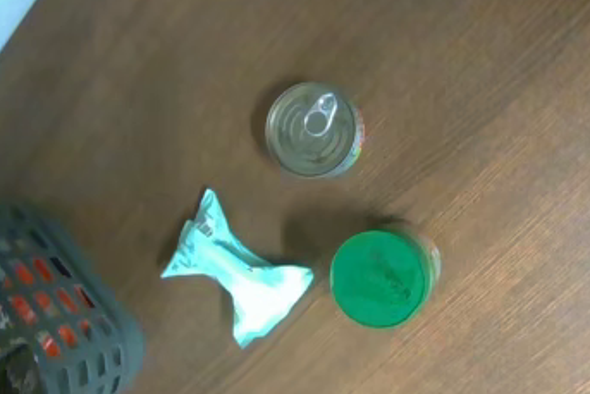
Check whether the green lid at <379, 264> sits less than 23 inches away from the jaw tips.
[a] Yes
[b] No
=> a
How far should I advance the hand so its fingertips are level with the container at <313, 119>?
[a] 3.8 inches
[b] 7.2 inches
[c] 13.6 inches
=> c
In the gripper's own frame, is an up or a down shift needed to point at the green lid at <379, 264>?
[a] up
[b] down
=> b
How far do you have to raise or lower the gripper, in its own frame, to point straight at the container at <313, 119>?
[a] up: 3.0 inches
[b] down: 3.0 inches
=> b
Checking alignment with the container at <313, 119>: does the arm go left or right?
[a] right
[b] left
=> b
